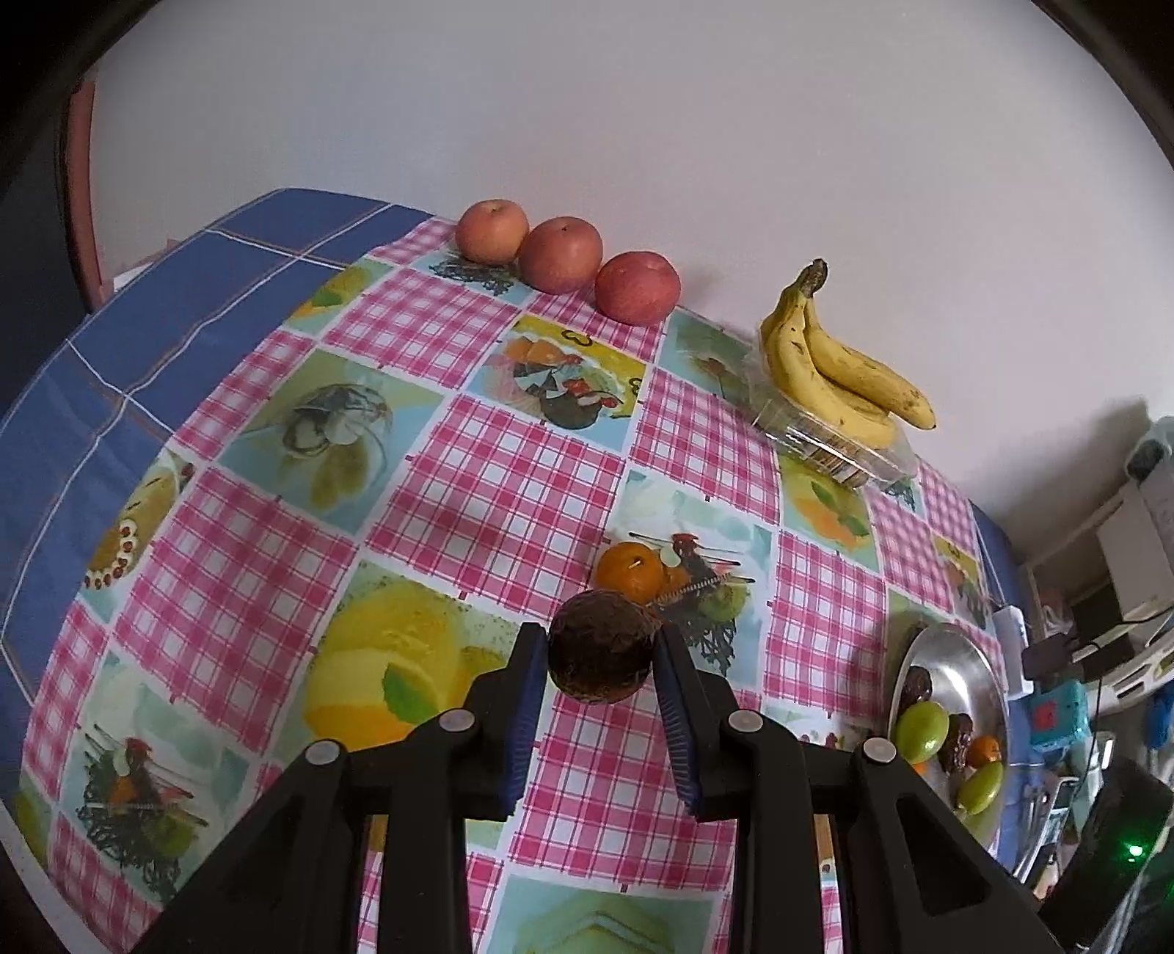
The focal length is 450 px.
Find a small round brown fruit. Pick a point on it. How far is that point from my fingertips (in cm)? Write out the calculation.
Where the fingertips would meet: pixel (593, 633), depth ≈ 13.1 cm
Small round brown fruit: pixel (601, 637), depth ≈ 12.1 cm
Forward = object depth − fingertip depth = 12.1 − 13.1 = -1.0 cm
Right of the fingertips ≈ 0.2 cm
Down from the fingertips ≈ -0.2 cm
Distance = √(forward² + right² + down²) = √((-1.0)² + 0.2² + (-0.2)²) = 1.0 cm
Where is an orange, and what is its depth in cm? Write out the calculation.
Position in the image: (629, 568)
Edge pixels: (600, 557), (663, 584)
Apparent size = √((663 − 600)² + (584 − 557)²) = 69 px
Actual size ≈ 3.7 cm
Distance from the camera = focal length × actual size ÷ apparent size = 450 × 3.7 ÷ 69 = 24.1 cm
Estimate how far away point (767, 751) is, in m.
0.062
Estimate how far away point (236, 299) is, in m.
0.265
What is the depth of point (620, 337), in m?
0.379
